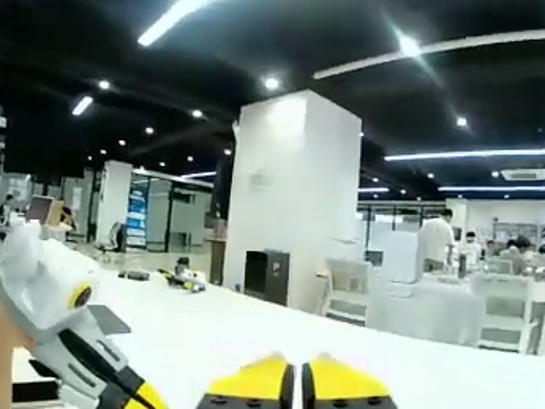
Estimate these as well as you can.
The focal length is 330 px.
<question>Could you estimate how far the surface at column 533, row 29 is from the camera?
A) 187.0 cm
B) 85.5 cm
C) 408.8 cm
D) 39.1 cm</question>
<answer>A) 187.0 cm</answer>
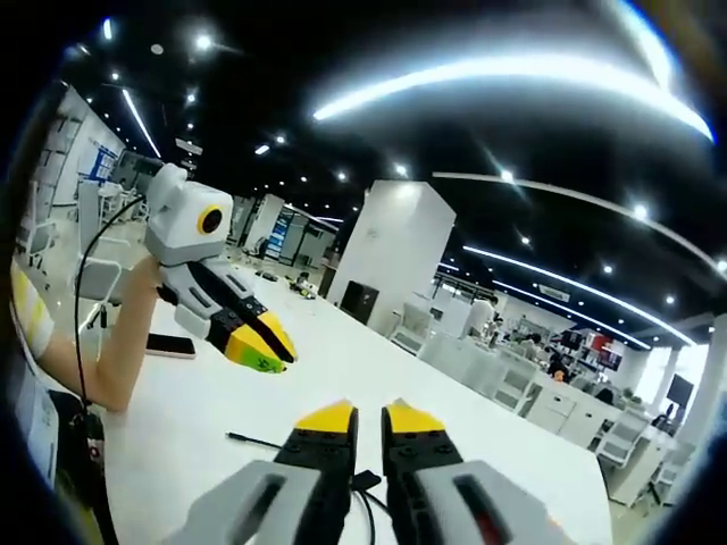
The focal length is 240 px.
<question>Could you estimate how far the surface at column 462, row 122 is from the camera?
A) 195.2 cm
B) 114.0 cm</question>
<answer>A) 195.2 cm</answer>
